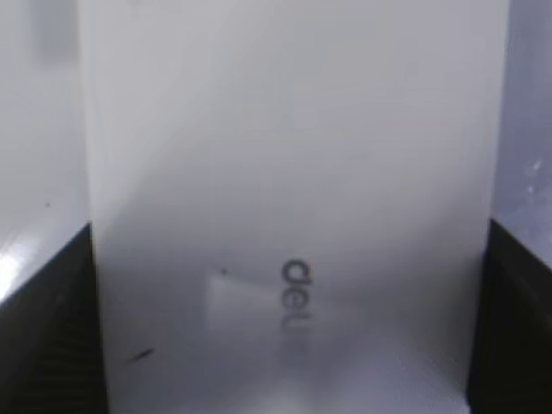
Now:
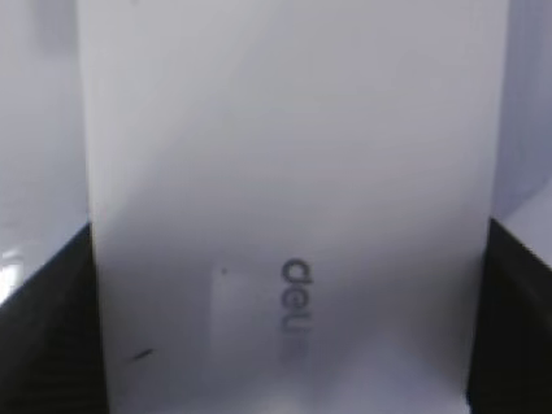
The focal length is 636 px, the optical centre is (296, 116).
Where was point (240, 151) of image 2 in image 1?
[331, 135]
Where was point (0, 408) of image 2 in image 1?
on the gripper
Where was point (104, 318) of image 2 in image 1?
on the gripper
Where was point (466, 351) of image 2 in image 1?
on the gripper
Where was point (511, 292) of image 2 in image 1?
on the gripper
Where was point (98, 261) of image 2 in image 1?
on the gripper
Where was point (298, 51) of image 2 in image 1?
[392, 36]
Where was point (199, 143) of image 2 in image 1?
[290, 127]
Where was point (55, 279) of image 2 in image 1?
on the gripper
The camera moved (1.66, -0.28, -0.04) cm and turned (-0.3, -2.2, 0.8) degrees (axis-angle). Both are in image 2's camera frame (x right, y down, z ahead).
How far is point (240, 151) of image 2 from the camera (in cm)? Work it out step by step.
Match in image 1: (331, 135)
Lens distortion: small
With the camera's turn undone = (331, 135) rotated by (0.3, 2.2, -0.8) degrees = (356, 131)
Parallax in x = 356 - 240 = 116 px
Pixels from centre = 356 - 296 = 60 px
Depth = (focal length * move right - pixels from centre * move ahead) / parallax = (636 * 1.66 - 60 * (-0.04)) / 116 = (1055.76 - (-2.4)) / 116 = 1058.16 / 116 = 9.1 cm
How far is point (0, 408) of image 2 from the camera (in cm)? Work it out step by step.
Match in image 1: it moves with the camera, so can't triangulate
Estimated depth ~ 6.5 cm
